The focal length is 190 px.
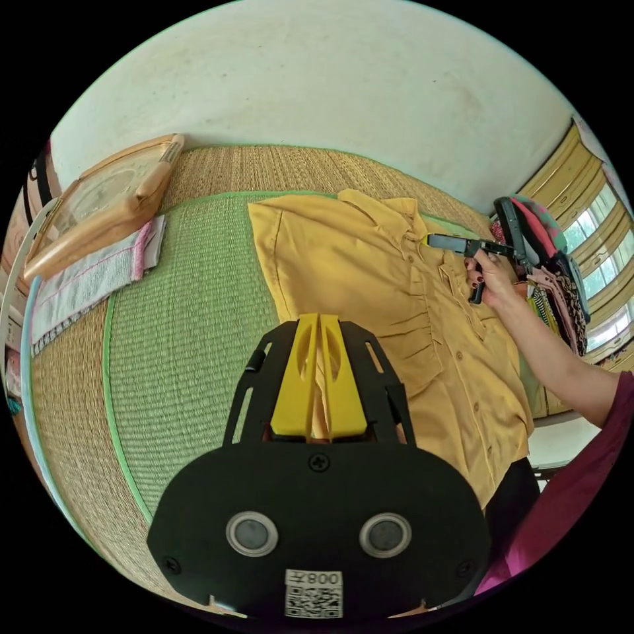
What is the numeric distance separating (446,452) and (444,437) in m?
0.029

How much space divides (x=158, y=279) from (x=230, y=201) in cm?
17.8

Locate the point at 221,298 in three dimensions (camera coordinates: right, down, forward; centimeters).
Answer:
(-11.9, -2.9, 20.8)

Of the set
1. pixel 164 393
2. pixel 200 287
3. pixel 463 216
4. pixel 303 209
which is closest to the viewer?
pixel 164 393

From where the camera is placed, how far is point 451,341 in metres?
0.278

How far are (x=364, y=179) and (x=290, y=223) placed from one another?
346 mm

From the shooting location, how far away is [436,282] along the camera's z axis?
320mm

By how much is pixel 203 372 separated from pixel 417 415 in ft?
0.904

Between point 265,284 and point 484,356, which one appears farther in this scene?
point 484,356

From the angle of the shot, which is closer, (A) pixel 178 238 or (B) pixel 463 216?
(A) pixel 178 238

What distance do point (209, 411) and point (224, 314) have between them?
0.111 m

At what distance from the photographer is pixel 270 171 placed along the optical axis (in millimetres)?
323

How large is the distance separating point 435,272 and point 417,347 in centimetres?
18.7

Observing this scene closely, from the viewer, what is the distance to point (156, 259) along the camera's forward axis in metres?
0.187

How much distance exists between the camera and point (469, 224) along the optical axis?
601mm

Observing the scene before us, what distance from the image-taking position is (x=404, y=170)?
21.65 inches

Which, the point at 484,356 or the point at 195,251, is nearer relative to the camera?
the point at 195,251

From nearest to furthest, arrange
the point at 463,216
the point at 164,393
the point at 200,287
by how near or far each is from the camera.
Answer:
the point at 164,393 → the point at 200,287 → the point at 463,216

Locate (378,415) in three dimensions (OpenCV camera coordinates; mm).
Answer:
(23, 36, 64)

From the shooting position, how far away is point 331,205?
0.274 meters

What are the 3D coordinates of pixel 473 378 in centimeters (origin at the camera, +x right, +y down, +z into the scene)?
(28.8, 10.4, 26.6)

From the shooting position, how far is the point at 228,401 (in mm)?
173

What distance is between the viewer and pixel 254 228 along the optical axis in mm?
228
